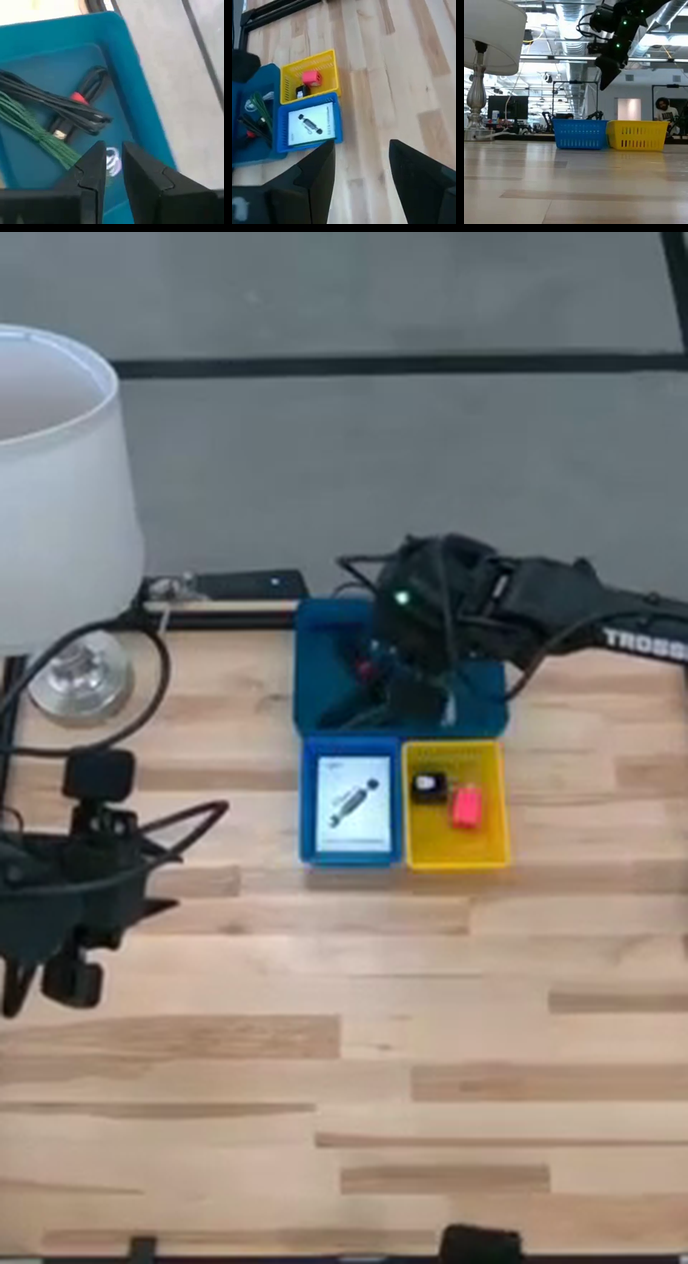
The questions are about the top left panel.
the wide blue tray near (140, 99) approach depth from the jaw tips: 165 mm
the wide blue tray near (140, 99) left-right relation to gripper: right
